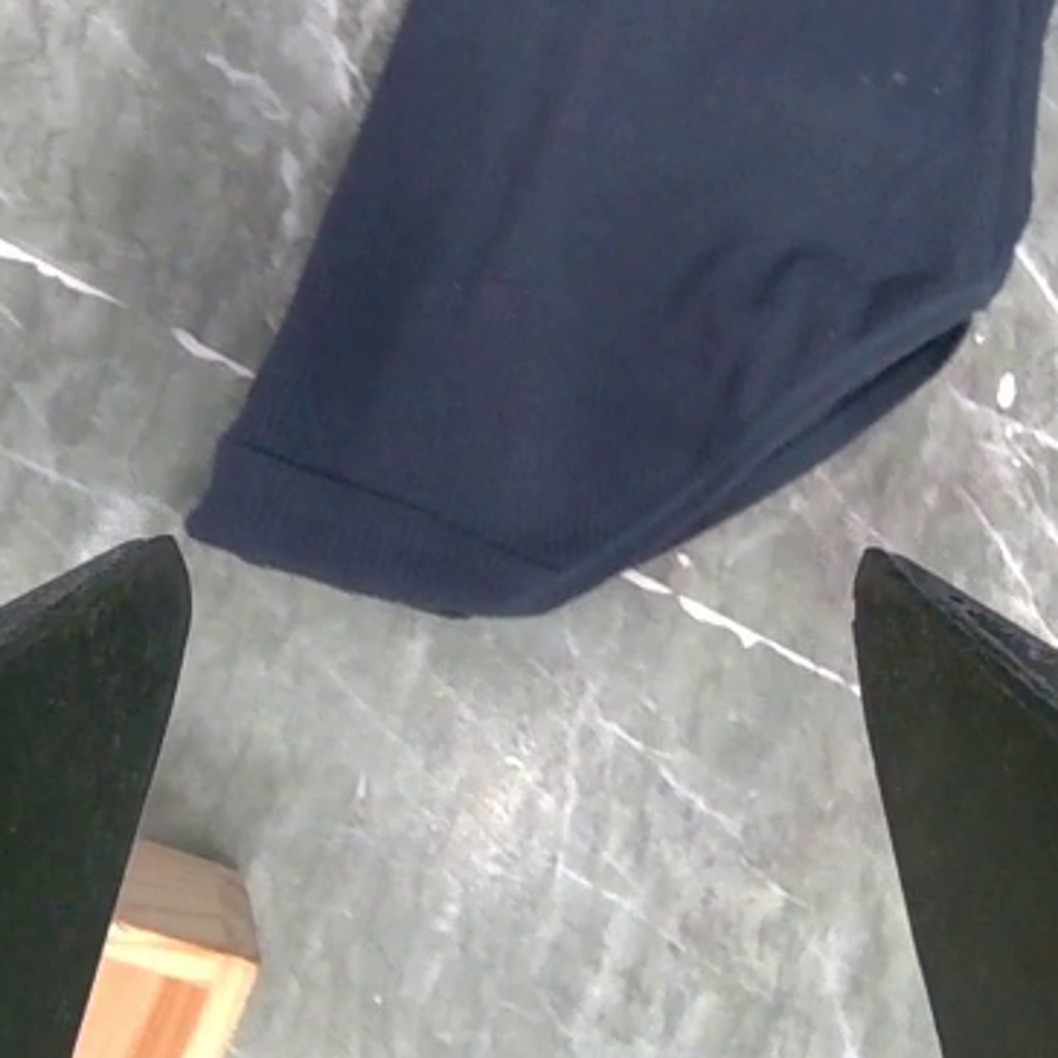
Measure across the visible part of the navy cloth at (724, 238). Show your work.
True size ≈ 14.5 cm
Edges: (377, 93), (959, 336)
Apparent size = √((959 − 377)² + (336 − 93)²) = 631 px
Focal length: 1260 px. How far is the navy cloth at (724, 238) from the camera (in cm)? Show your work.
Distance from the camera = focal length × true size ÷ apparent size = 1260 × 14.5 ÷ 631 = 29.0 cm
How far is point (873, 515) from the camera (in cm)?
30.6
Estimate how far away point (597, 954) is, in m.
0.286
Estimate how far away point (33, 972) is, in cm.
10.9
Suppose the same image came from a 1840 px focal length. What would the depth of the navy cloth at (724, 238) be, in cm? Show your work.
Distance from the camera = focal length × true size ÷ apparent size = 1840 × 14.5 ÷ 631 = 42.3 cm
